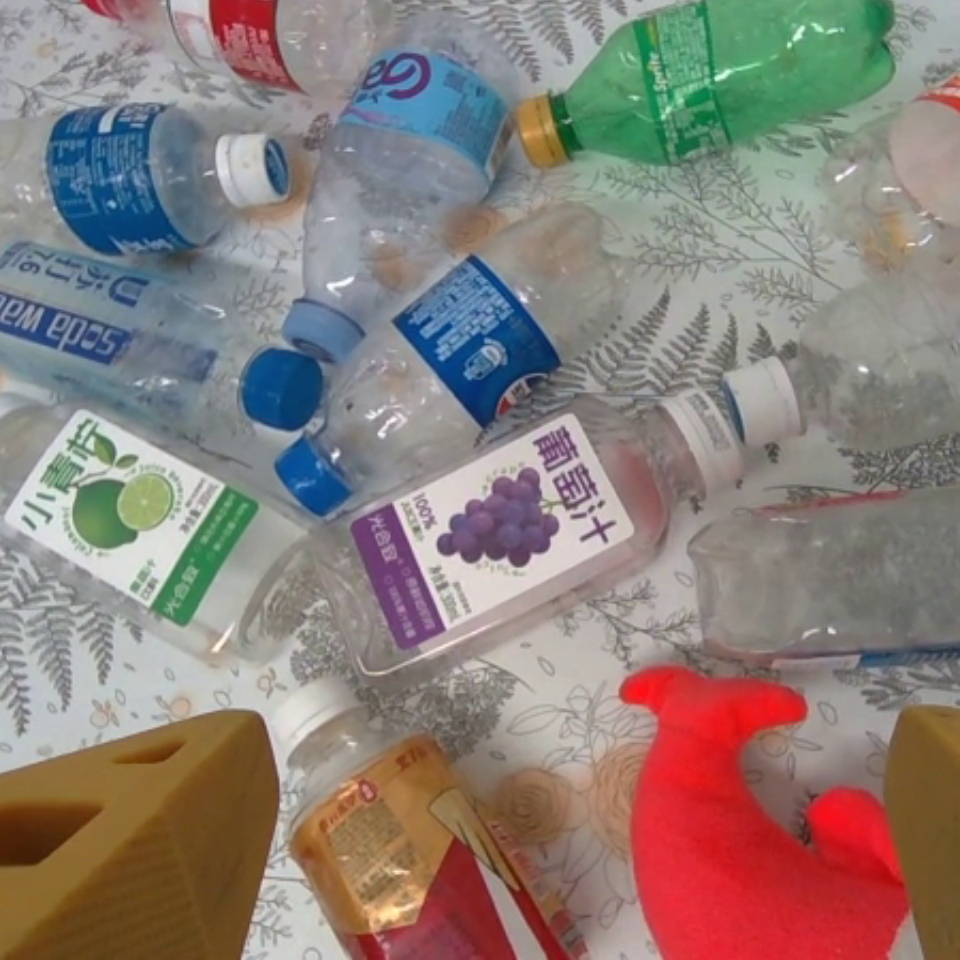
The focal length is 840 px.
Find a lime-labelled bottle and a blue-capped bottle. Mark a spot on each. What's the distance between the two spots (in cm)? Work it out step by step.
Lime-labelled bottle: pixel (728, 65), depth ~ 33.9 cm
Blue-capped bottle: pixel (414, 148), depth ~ 35.4 cm
Gap in the image plane ~ 13.3 cm
Depth gap = 35.4 - 33.9 = 1.5 cm
Straight-line distance = sqrt(gap in the image plane**2 + depth gap**2) = sqrt(13.3**2 + 1.5**2) = 13.4 cm
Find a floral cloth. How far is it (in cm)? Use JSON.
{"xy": [11, 673], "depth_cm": 34.7}
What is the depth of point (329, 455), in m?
0.321
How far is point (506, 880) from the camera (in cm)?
25.8
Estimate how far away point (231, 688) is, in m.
0.335
